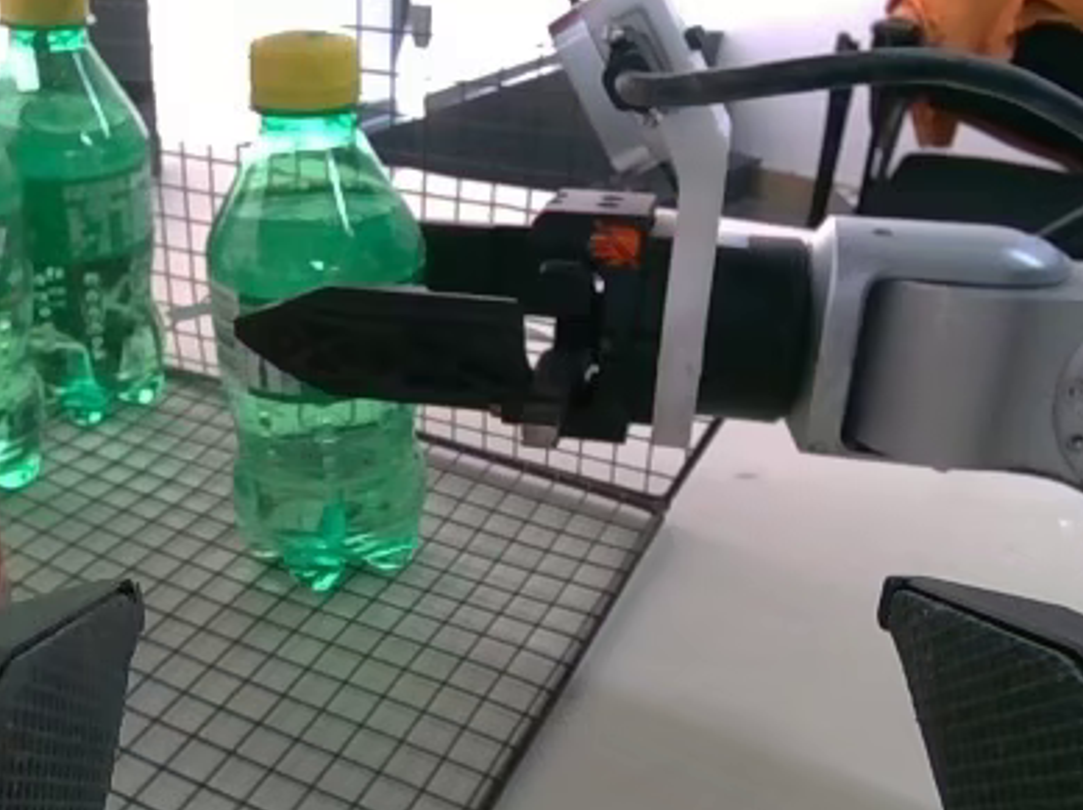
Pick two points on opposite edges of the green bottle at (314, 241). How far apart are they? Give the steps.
True size ≈ 16.1 cm
Opposite edges: (312, 34), (318, 588)
Apparent size = √((318 − 312)² + (588 − 34)²) = 554 px
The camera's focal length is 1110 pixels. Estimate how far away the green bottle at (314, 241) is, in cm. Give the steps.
Distance from the camera = focal length × true size / apparent size = 1110 × 16.1 / 554 = 32.3 cm
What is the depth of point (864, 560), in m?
0.374
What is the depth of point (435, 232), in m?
0.309
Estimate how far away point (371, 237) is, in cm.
28.2
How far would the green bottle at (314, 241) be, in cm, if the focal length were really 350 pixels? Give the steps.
Distance from the camera = focal length × true size / apparent size = 350 × 16.1 / 554 = 10.2 cm
